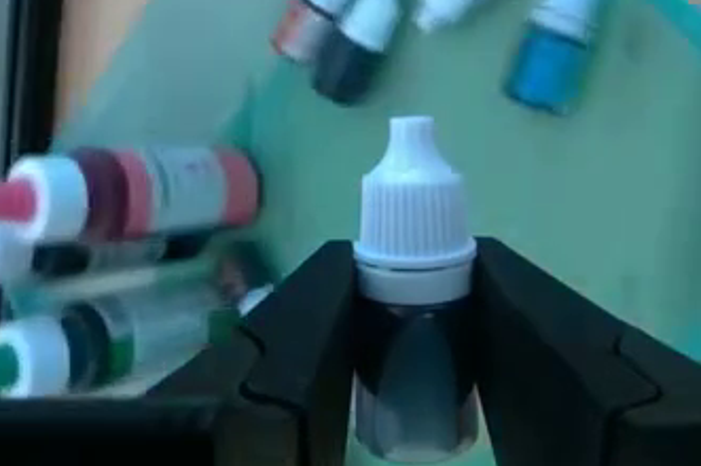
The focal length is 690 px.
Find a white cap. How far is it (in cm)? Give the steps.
Position in the image: (418, 244)
Edge pixels: (415, 117), (415, 303)
Size in pixels = 303 − 117 = 186 px
Real size ≈ 2.6 cm
Distance from the camera = focal length × real size ÷ size in pixels = 690 × 2.6 ÷ 186 = 9.6 cm
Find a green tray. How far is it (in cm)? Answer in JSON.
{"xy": [685, 198], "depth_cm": 19.5}
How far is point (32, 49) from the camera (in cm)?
36.6
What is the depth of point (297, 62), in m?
0.26
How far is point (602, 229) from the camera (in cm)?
20.9
